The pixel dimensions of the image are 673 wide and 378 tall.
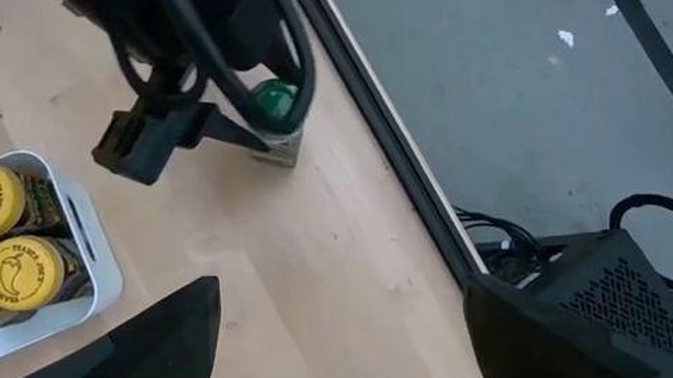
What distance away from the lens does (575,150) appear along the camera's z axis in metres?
1.359

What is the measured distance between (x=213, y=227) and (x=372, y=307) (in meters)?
0.164

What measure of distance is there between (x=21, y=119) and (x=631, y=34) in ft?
5.262

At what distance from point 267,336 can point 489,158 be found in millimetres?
1064

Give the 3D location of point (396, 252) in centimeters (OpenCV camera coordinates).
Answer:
(5.5, 6.0, 42.5)

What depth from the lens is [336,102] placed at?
44.0 cm

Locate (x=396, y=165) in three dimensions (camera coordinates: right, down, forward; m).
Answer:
(0.054, -0.020, 0.425)

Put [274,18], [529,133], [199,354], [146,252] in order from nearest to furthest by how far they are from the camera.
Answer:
[199,354] → [274,18] → [146,252] → [529,133]

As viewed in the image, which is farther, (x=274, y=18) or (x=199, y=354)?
(x=274, y=18)

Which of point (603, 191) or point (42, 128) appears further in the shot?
point (603, 191)

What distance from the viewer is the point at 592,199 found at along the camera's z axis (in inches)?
52.81

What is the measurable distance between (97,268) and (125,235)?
0.067 metres

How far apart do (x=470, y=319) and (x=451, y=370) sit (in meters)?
0.347

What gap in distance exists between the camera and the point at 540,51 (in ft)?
4.577

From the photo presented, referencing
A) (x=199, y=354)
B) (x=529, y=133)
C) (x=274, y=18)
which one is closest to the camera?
(x=199, y=354)

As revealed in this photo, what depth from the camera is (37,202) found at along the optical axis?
0.319 metres

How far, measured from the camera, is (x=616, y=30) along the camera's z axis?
1435mm

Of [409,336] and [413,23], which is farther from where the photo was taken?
[413,23]

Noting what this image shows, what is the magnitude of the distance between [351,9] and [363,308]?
44.09 inches

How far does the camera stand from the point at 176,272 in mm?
398

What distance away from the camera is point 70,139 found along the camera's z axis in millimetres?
404

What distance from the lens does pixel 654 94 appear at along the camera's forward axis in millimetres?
1418

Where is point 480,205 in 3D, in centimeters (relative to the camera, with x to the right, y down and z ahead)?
(39.6, 4.7, 129.6)
